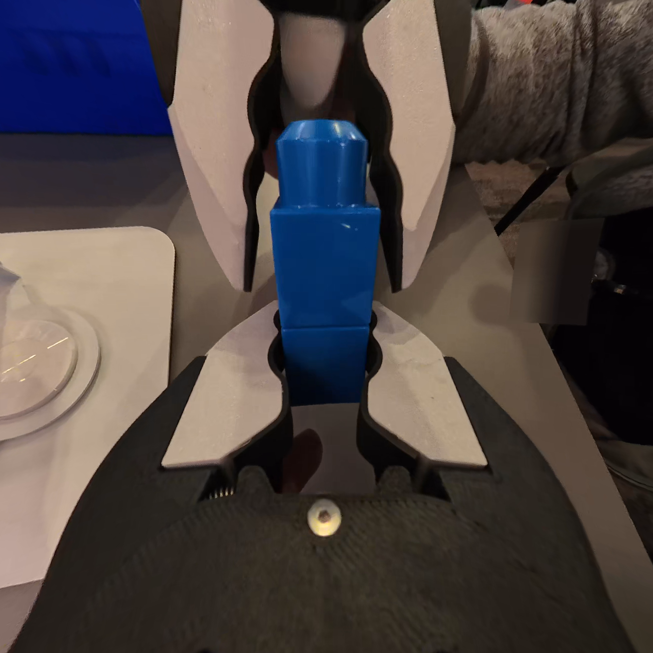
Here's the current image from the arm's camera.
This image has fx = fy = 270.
**Question:** For this image, determine the depth of the spot at <350, 145>. I need it in millimeters.
**Answer:** 72 mm.

**Question:** Tell me the distance between the spot at <107, 18> and the spot at <410, 338>. I need it in millimeters.
**Answer:** 298 mm.

**Question:** Give an estimate of the distance between the spot at <156, 167> and the spot at <53, 142>. I need it in millimeters.
**Answer:** 99 mm.

